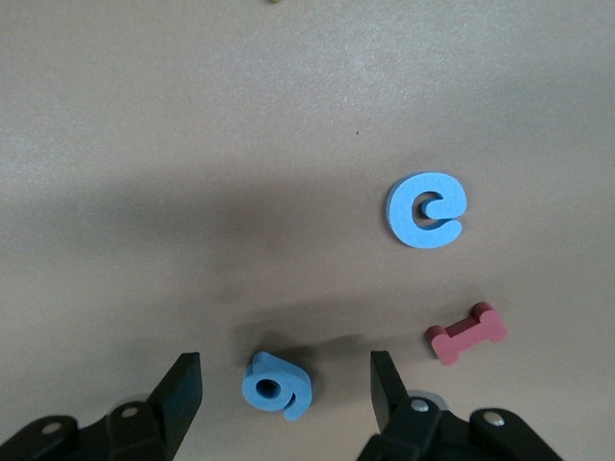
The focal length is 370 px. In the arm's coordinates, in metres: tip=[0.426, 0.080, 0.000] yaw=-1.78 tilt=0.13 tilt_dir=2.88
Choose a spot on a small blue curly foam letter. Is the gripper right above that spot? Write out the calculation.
Small blue curly foam letter: at (277, 386)
Where the gripper would land: (285, 361)
Offset right in the picture ~ -0.004 m
Offset up in the picture ~ -0.015 m
Picture right, in the arm's axes = (cos(yaw), sin(yaw)) = (cos(-1.78), sin(-1.78)) = (-0.208, -0.978)
Picture up, in the arm's axes = (-sin(yaw), cos(yaw)) = (0.978, -0.208)
Move = offset right * picture right + offset up * picture up = -0.004 * (-0.208, -0.978) + (-0.015) * (0.978, -0.208) = (-0.014, 0.007) m
Target = tip + move = (0.426, 0.080) + (-0.014, 0.007) = (0.412, 0.087) m
Length of the move = sqrt((-0.014)**2 + 0.007**2) = 0.016 m
Lined up (within 0.02 m)? 0.016 < 0.02, so yes
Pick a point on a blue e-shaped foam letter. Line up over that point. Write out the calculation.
Blue e-shaped foam letter: at (428, 209)
Where the gripper would land: (285, 361)
Offset right in the picture ~ 0.060 m
Offset up in the picture ~ 0.070 m
Picture right, in the arm's axes = (cos(yaw), sin(yaw)) = (cos(-1.78), sin(-1.78)) = (-0.208, -0.978)
Picture up, in the arm's axes = (-sin(yaw), cos(yaw)) = (0.978, -0.208)
Move = offset right * picture right + offset up * picture up = 0.060 * (-0.208, -0.978) + 0.070 * (0.978, -0.208) = (0.056, -0.073) m
Target = tip + move = (0.426, 0.080) + (0.056, -0.073) = (0.482, 0.007) m
Length of the move = sqrt(0.056**2 + (-0.073)**2) = 0.092 m
Lined up already (within 0.02 m)? 0.092 >= 0.02, so no
